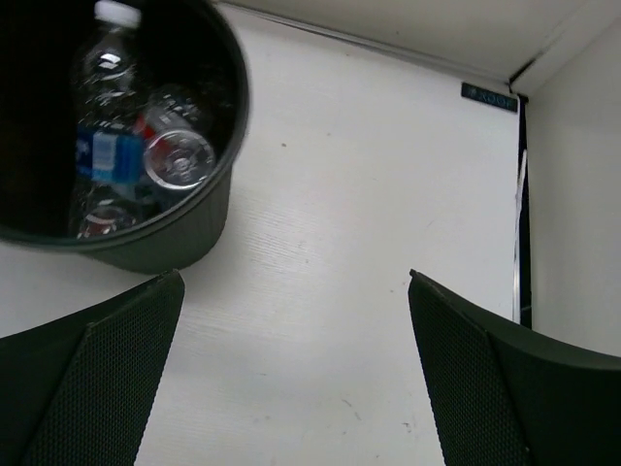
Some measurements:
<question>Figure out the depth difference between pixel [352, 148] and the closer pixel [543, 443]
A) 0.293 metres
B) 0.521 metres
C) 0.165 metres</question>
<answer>B)</answer>
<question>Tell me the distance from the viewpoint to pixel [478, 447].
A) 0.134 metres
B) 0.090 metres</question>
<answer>B)</answer>
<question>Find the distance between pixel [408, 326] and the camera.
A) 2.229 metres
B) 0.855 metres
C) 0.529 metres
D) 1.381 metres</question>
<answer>C)</answer>
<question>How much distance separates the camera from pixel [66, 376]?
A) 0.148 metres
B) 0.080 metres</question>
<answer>B)</answer>
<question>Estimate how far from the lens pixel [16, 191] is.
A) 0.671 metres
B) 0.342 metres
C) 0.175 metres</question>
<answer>B)</answer>
